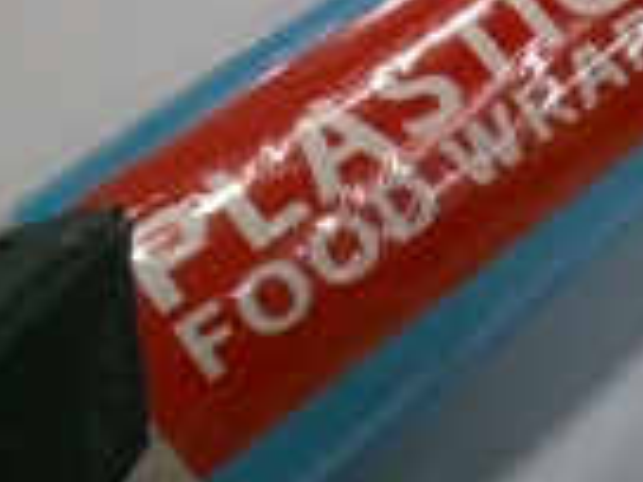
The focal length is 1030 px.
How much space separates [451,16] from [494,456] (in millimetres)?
70

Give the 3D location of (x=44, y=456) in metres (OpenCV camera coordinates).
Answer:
(-0.020, 0.016, 0.083)

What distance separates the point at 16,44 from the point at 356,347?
16.2 centimetres

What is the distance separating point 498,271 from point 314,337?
30 mm

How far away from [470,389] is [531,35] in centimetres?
6.2

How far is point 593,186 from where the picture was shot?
0.153 metres

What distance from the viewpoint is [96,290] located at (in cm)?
9.1

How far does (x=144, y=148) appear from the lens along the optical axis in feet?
0.499

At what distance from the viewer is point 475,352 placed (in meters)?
0.159

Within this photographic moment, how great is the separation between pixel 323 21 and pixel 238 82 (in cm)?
1.6

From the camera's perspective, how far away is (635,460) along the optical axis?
156mm

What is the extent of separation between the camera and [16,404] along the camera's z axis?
7.9 centimetres

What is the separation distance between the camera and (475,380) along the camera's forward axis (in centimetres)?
17.4

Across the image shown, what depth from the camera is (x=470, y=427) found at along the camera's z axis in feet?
0.555

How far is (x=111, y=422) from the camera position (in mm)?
94

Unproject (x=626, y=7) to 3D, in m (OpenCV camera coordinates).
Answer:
(0.046, -0.035, 0.149)

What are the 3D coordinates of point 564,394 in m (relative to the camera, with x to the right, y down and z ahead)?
(0.040, 0.025, 0.167)
